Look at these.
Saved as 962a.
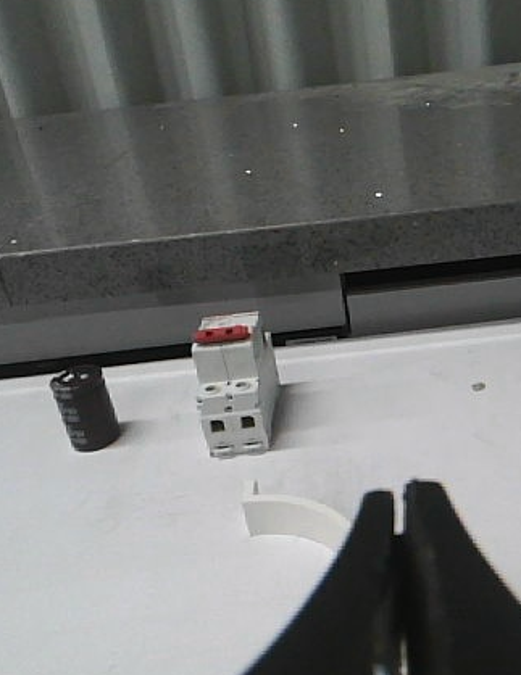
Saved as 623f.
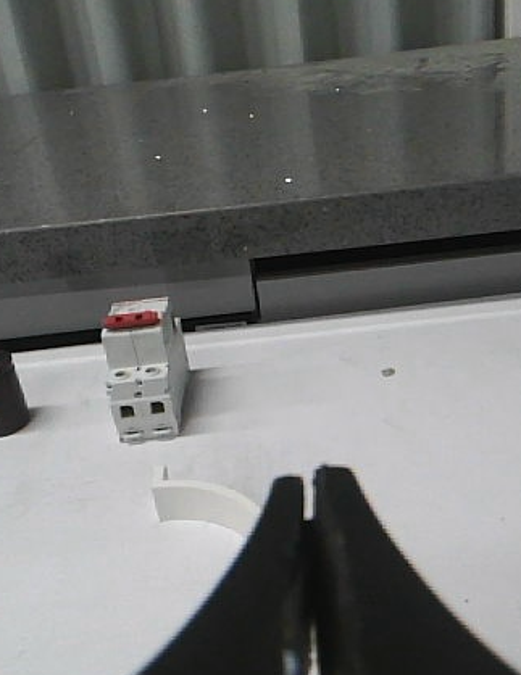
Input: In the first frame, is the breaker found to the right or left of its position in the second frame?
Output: right
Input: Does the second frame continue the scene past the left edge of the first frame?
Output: no
